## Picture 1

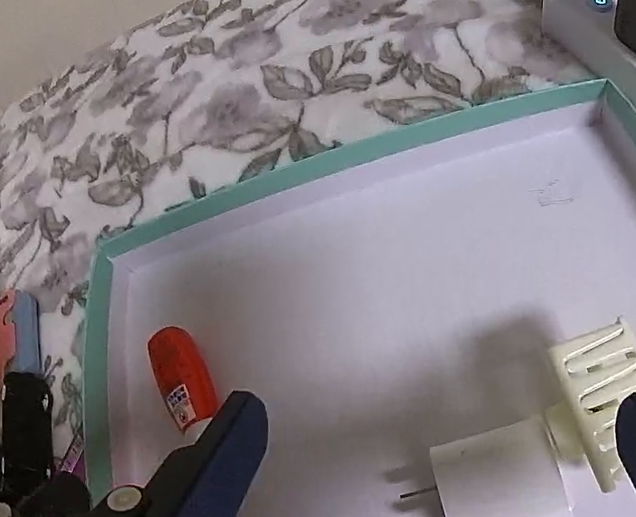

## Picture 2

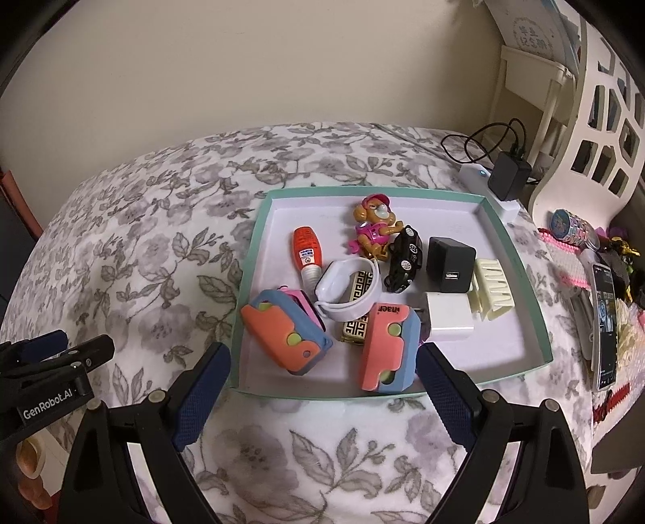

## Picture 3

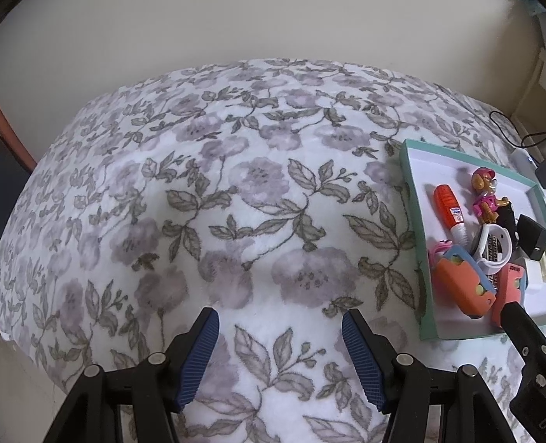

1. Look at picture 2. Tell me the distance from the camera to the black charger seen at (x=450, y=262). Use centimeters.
~18.7 centimeters.
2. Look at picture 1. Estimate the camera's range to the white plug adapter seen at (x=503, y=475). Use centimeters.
~14.3 centimeters.
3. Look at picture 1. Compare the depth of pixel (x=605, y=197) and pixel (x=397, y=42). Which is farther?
Pixel (x=397, y=42).
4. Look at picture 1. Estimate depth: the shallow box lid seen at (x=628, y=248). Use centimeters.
~18.7 centimeters.
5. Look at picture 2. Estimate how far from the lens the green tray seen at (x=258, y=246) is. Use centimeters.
~25.1 centimeters.
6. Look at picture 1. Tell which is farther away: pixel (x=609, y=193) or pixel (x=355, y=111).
Pixel (x=355, y=111).
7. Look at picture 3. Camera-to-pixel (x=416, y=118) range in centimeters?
~31.8 centimeters.
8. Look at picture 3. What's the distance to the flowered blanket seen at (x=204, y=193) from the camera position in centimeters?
~26.8 centimeters.
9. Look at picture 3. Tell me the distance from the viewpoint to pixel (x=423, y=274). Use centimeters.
~17.8 centimeters.
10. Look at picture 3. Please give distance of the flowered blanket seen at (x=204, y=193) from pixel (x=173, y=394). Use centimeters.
~23.4 centimeters.
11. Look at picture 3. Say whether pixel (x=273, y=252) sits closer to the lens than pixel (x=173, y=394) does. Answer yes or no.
No.
